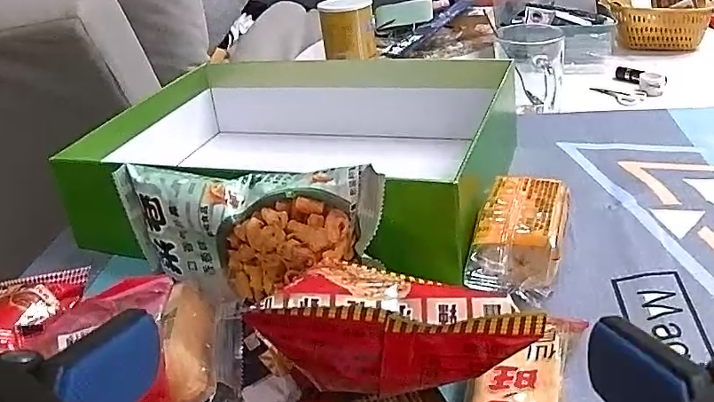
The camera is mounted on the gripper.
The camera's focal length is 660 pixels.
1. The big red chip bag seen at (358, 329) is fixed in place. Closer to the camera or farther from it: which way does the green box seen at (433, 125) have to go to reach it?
closer
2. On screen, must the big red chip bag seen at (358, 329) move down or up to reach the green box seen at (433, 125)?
up
